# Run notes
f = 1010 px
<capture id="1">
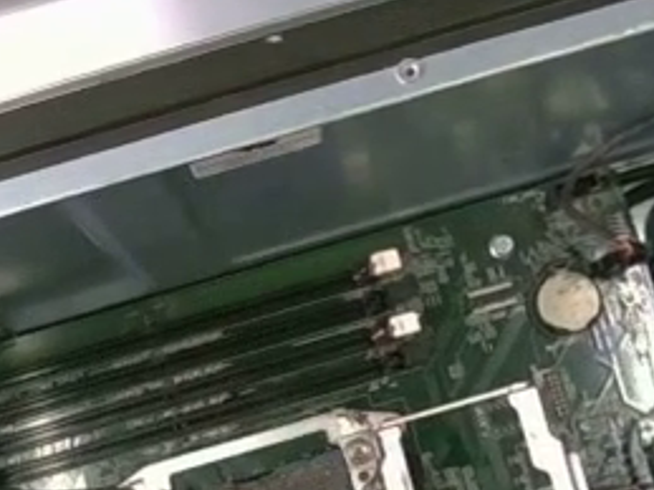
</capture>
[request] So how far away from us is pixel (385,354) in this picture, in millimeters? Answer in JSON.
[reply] {"result_mm": 324}
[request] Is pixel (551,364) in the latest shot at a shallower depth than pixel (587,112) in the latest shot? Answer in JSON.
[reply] {"result": false}
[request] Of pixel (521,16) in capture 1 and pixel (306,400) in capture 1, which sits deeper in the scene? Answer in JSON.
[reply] {"result": "pixel (306,400) in capture 1"}
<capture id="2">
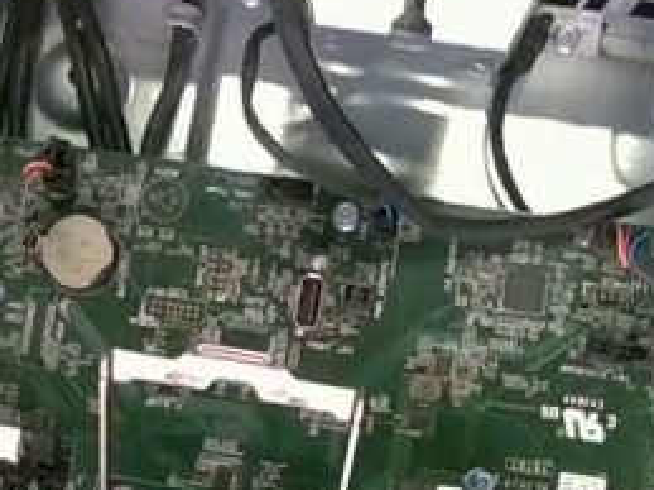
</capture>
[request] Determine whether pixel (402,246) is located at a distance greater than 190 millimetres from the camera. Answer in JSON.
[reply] {"result": true}
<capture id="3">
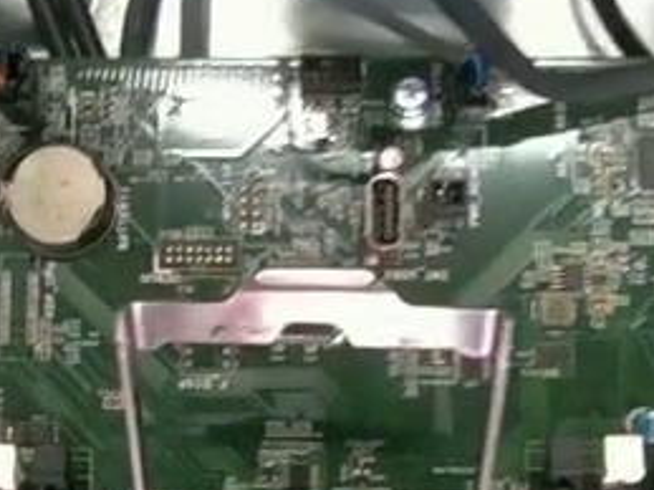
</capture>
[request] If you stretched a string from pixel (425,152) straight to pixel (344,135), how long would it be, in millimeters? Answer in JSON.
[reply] {"result_mm": 17}
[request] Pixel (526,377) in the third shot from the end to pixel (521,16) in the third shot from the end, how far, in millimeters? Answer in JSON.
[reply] {"result_mm": 162}
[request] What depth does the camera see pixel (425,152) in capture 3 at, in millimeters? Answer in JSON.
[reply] {"result_mm": 209}
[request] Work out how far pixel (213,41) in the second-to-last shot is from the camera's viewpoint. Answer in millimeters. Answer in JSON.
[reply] {"result_mm": 306}
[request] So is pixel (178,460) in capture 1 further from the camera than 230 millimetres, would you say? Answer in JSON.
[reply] {"result": true}
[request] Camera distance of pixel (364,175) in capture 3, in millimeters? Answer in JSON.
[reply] {"result_mm": 207}
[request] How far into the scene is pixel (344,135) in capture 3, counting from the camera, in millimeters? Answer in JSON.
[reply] {"result_mm": 209}
